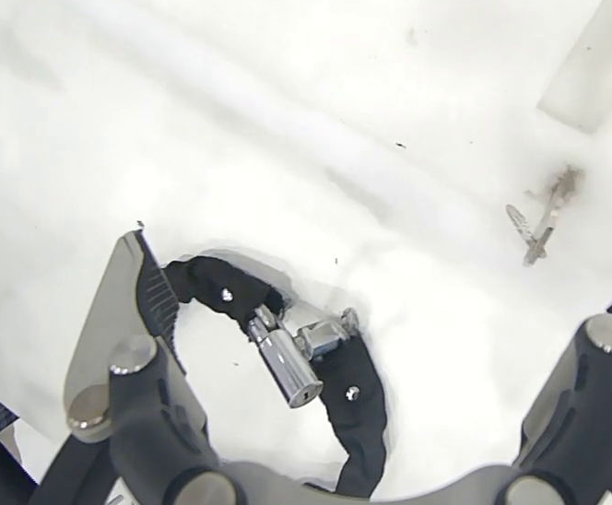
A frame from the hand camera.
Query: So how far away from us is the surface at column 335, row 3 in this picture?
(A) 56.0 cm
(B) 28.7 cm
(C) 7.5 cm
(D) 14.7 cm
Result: (D) 14.7 cm
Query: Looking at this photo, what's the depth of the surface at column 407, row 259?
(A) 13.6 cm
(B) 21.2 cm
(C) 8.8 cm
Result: (B) 21.2 cm
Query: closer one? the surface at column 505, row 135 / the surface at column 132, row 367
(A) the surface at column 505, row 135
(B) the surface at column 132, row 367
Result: (B) the surface at column 132, row 367
